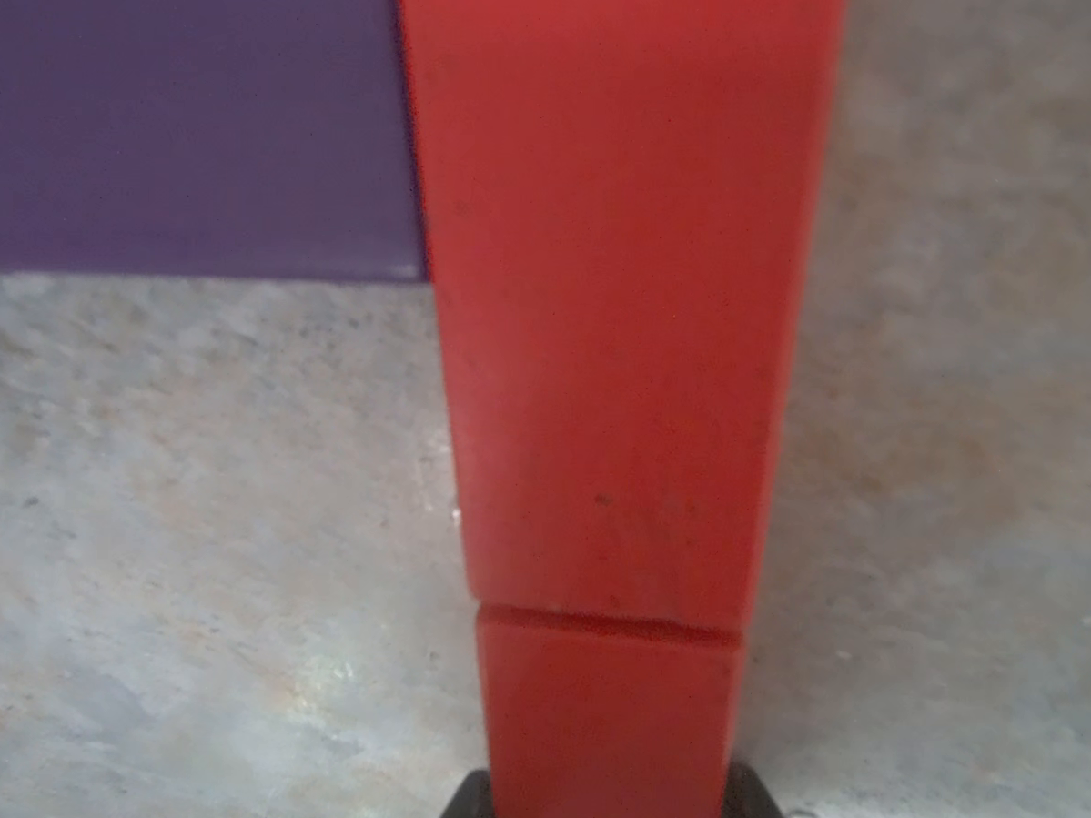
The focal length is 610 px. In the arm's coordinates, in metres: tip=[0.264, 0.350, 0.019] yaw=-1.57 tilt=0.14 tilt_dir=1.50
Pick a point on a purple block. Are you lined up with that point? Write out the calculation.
Purple block: at (83, 55)
Where the gripper would land: (614, 789)
Gap right in the image ≈ -0.040 m
Gap up in the image ≈ 0.091 m
Image right, in the arm's axes = (cos(yaw), sin(yaw)) = (cos(-1.57), sin(-1.57)) = (0.001, -1.000)
Image up, in the arm's axes = (-sin(yaw), cos(yaw)) = (1.000, 0.001)
Move = gap right × image right + gap up × image up = -0.040 × (0.001, -1.000) + 0.091 × (1.000, 0.001) = (0.091, 0.040) m
New position = tip + move = (0.264, 0.350) + (0.091, 0.040) = (0.355, 0.390) m
Distance to move = √(0.091² + 0.040²) = 0.099 m
Lined up (within 0.02 m)? 0.099 ≥ 0.02, so no
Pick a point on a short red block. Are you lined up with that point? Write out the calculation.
Short red block: at (604, 719)
Where the gripper would land: (614, 789)
Gap right in the image ≈ 0.000 m
Gap up in the image ≈ 0.028 m
Image right, in the arm's axes = (cos(yaw), sin(yaw)) = (cos(-1.57), sin(-1.57)) = (0.001, -1.000)
Image up, in the arm's axes = (-sin(yaw), cos(yaw)) = (1.000, 0.001)
Move = gap right × image right + gap up × image up = 0.000 × (0.001, -1.000) + 0.028 × (1.000, 0.001) = (0.028, 0.000) m
New position = tip + move = (0.264, 0.350) + (0.028, 0.000) = (0.292, 0.350) m
Distance to move = √(0.028² + 0.000²) = 0.028 m
Lined up (within 0.02 m)? 0.028 ≥ 0.02, so no
